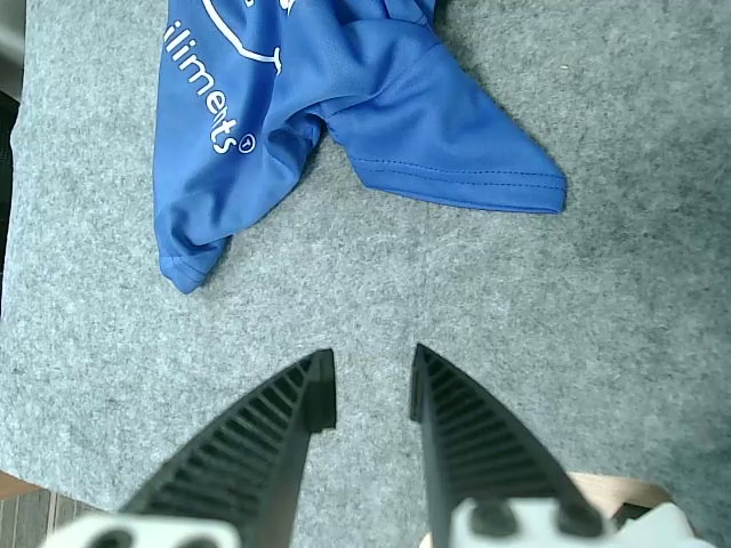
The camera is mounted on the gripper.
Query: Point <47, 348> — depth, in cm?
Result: Roughly 39.9 centimeters.
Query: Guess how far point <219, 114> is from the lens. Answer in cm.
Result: About 30.7 centimeters from the camera.
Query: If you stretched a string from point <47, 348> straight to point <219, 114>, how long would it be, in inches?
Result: Around 9.4 inches, point to point.
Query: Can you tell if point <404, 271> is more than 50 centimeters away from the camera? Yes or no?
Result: no
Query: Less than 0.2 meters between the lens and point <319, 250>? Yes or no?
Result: no
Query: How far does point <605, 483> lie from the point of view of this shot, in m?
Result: Estimated at 0.228 meters.
